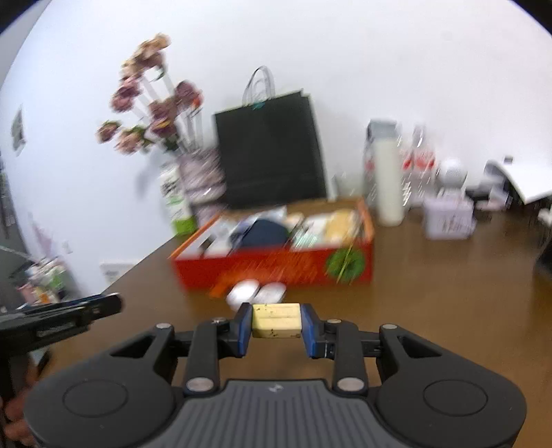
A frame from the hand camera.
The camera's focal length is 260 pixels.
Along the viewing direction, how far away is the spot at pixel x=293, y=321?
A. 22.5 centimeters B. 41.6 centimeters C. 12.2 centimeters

C.

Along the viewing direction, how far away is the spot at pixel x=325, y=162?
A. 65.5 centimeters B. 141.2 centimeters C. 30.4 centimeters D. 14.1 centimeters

A.

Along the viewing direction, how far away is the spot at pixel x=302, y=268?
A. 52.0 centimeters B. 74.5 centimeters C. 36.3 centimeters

C.

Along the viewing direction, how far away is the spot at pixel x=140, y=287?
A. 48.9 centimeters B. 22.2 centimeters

A.

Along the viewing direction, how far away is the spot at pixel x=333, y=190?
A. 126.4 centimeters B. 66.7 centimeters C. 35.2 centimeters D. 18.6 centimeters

B.

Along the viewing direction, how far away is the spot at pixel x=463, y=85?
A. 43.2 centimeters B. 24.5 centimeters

A.

